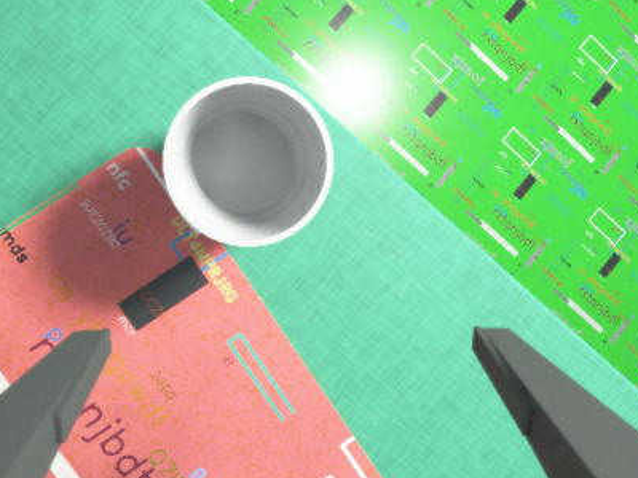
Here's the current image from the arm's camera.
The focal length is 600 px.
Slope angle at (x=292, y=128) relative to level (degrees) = 81
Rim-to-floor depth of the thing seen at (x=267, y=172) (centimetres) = 5
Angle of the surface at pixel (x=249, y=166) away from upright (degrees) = 90
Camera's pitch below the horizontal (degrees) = 79
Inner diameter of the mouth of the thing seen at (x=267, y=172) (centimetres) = 5
